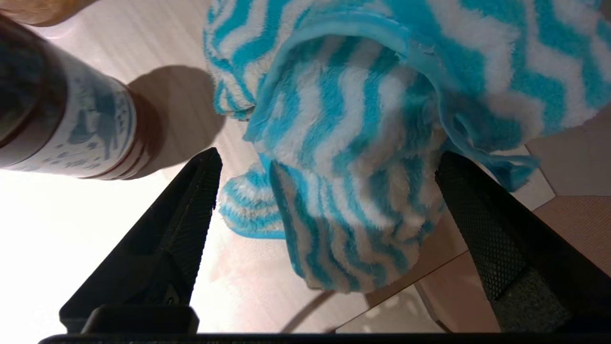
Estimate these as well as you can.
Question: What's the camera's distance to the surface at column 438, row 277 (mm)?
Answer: Depth: 225 mm.

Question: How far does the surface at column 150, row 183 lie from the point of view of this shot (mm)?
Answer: 228 mm.

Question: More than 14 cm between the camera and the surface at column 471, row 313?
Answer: Yes.

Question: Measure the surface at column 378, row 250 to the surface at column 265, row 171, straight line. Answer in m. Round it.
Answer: Around 0.08 m, point to point.

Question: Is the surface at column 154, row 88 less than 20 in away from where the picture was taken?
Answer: Yes.

